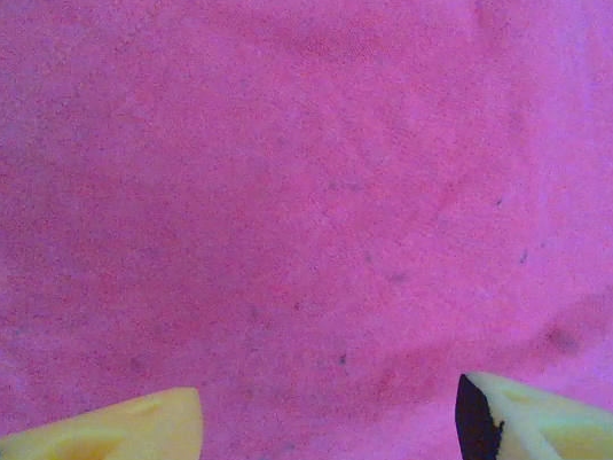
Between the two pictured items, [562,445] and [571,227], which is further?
[571,227]

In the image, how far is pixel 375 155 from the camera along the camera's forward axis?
14.1 cm

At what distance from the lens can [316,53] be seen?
0.13 m

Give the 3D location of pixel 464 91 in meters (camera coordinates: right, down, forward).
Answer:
(0.053, -0.047, 0.149)

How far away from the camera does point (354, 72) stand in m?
0.14

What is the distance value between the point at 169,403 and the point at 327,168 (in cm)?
8.0

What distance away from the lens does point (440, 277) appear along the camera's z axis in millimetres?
158

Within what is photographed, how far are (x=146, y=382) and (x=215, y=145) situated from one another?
0.07m

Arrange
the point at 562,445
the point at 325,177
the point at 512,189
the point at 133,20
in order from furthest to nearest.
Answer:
the point at 512,189 > the point at 325,177 > the point at 133,20 > the point at 562,445

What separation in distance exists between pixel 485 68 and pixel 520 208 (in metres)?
0.05

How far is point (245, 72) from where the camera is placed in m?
0.12

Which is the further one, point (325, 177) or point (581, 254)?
point (581, 254)

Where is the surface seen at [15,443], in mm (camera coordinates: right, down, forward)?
(-45, 33, 70)

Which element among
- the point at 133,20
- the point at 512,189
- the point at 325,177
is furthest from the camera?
the point at 512,189

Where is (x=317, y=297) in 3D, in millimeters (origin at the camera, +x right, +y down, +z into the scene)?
(4, 21, 142)

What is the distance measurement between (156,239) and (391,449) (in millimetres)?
112

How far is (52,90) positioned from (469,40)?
12.4cm

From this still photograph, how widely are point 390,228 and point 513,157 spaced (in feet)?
0.18

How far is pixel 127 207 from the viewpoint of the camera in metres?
0.12

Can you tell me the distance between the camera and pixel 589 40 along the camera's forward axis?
0.540ft

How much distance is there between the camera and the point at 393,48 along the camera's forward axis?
0.14 m

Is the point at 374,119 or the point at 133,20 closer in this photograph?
the point at 133,20

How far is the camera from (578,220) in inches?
6.99
